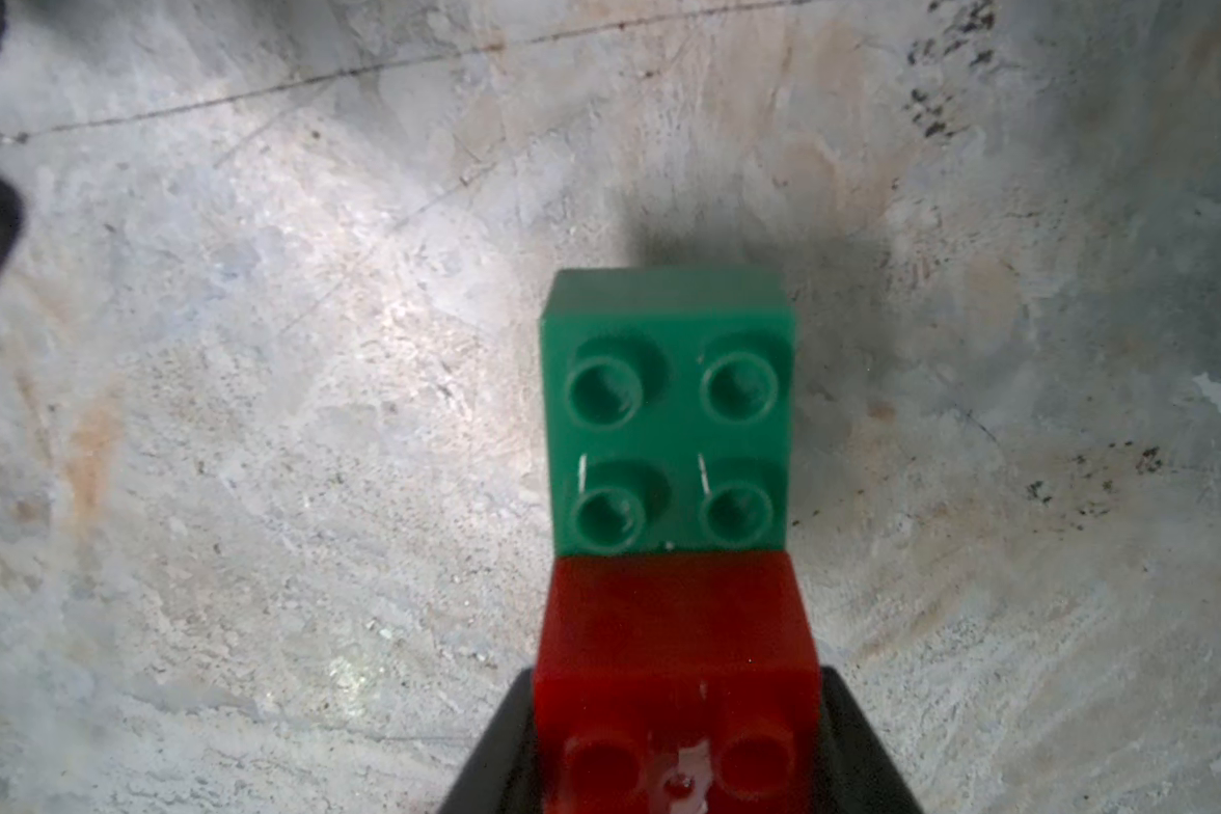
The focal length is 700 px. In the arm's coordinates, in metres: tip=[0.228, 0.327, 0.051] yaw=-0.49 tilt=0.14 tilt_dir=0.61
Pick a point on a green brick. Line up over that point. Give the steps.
Green brick: at (669, 413)
Going straight down, the gripper lands at: (663, 708)
Gap right in the picture ≈ 0.001 m
Gap up in the picture ≈ 0.039 m
Picture right, in the arm's axes = (cos(yaw), sin(yaw)) = (cos(-0.49), sin(-0.49)) = (0.882, -0.471)
Picture up, in the arm's axes = (-sin(yaw), cos(yaw)) = (0.471, 0.882)
Move = gap right × picture right + gap up × picture up = 0.001 × (0.882, -0.471) + 0.039 × (0.471, 0.882) = (0.019, 0.034) m
New position = tip + move = (0.228, 0.327) + (0.019, 0.034) = (0.247, 0.361) m
Distance to move = √(0.019² + 0.034²) = 0.039 m
Lined up to begin with (within 0.02 m)? 0.039 ≥ 0.02, so no
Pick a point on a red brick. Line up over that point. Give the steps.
Red brick: at (672, 629)
Going straight down, the gripper lands at: (663, 708)
Gap right in the picture ≈ 0.000 m
Gap up in the picture ≈ 0.019 m
Picture right, in the arm's axes = (cos(yaw), sin(yaw)) = (cos(-0.49), sin(-0.49)) = (0.882, -0.471)
Picture up, in the arm's axes = (-sin(yaw), cos(yaw)) = (0.471, 0.882)
Move = gap right × picture right + gap up × picture up = 0.000 × (0.882, -0.471) + 0.019 × (0.471, 0.882) = (0.009, 0.017) m
New position = tip + move = (0.228, 0.327) + (0.009, 0.017) = (0.237, 0.344) m
Distance to move = √(0.009² + 0.017²) = 0.019 m
Lined up to begin with (within 0.02 m)? 0.019 < 0.02, so yes
